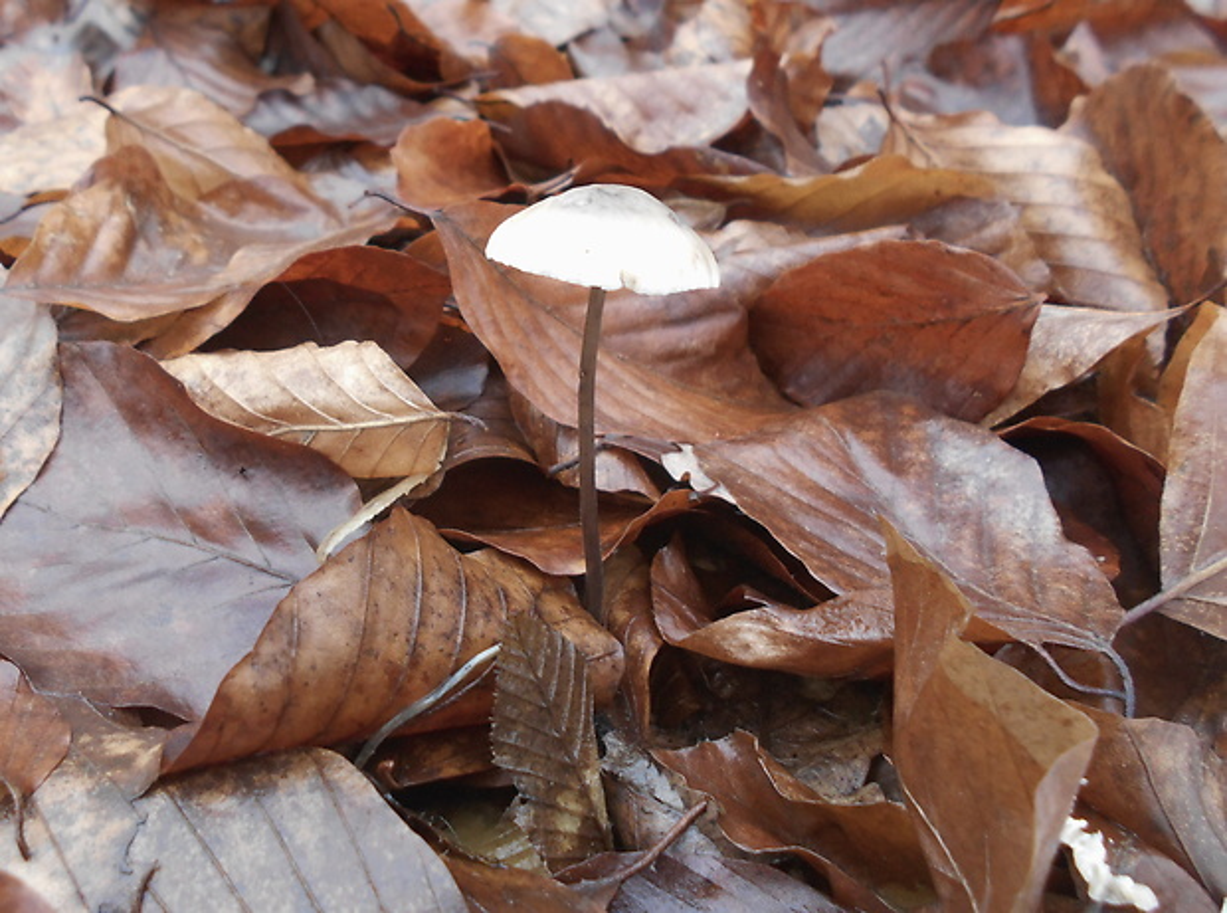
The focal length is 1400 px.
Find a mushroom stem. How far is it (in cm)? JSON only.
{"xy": [588, 456], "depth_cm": 23.9}
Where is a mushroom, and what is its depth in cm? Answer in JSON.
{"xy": [604, 264], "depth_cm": 21.1}
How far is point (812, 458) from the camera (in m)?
0.268
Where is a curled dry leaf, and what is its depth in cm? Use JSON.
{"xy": [377, 644], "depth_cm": 21.9}
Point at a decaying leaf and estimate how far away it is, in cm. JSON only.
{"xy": [325, 405], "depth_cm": 26.0}
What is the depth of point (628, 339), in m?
0.294
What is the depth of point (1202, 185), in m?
0.330
